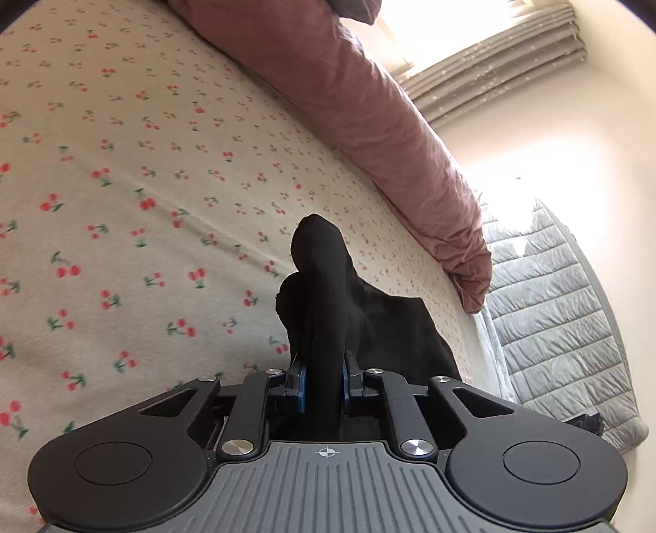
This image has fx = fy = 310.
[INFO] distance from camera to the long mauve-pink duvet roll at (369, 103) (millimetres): 432
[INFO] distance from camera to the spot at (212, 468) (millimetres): 54
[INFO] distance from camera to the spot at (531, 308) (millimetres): 1187
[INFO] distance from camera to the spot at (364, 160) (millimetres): 556
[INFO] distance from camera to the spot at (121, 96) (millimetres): 174
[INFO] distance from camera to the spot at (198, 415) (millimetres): 70
